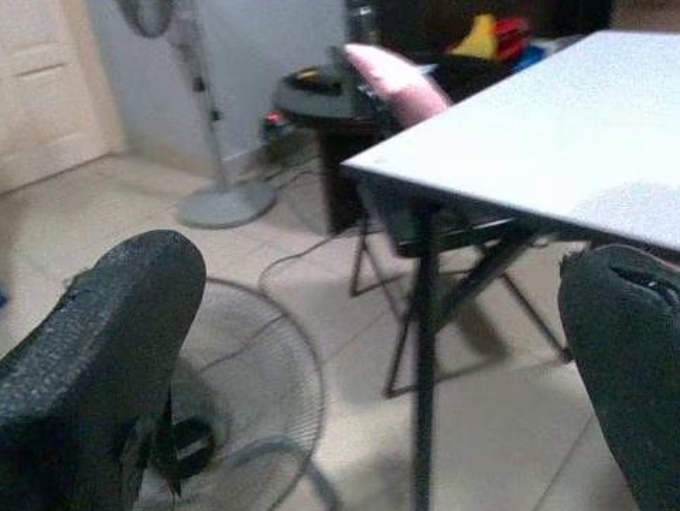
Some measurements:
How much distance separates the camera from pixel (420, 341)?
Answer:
698 mm
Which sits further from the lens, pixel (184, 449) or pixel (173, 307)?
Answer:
pixel (184, 449)
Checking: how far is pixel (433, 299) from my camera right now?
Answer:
663 mm
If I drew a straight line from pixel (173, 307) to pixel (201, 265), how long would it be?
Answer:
14 mm
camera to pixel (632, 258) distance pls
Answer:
85 mm
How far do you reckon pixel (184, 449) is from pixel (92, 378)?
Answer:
743 mm
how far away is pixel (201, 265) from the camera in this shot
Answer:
99 mm
